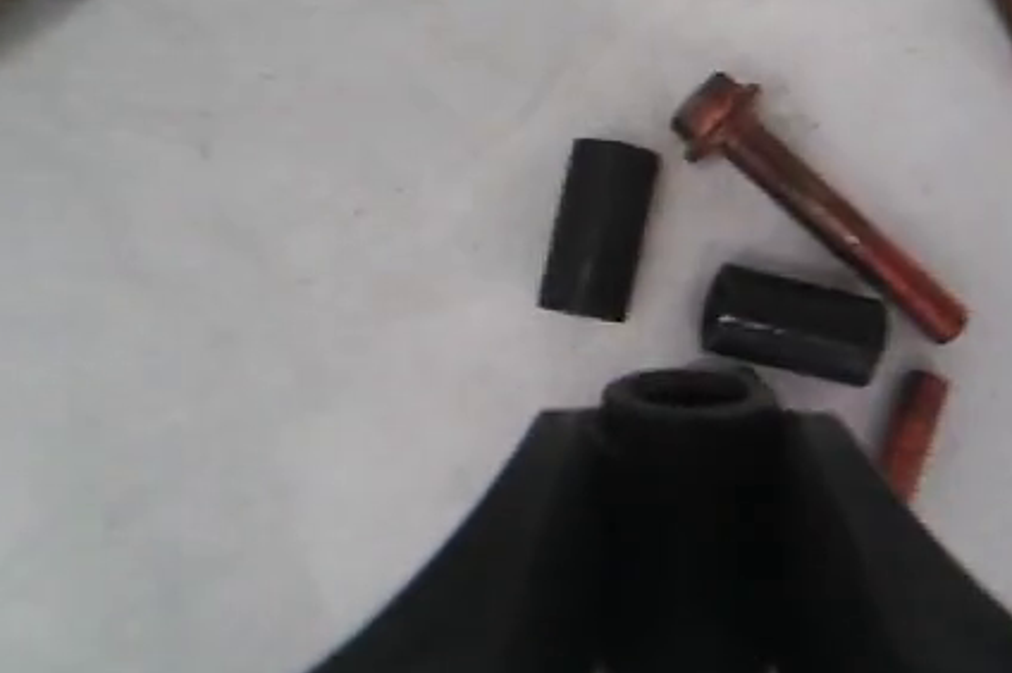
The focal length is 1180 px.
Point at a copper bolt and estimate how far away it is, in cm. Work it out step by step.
Pixel: (717, 118)
Opposite edges: (690, 98), (932, 276)
Span in pixels = √((932 - 690)² + (276 - 98)²) = 300 px
Actual span ≈ 5.9 cm
Distance = focal length × actual span / span in pixels = 1180 × 5.9 / 300 = 23.2 cm
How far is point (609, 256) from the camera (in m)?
0.208
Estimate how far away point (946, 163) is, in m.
0.247
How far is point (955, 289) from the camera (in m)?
0.244
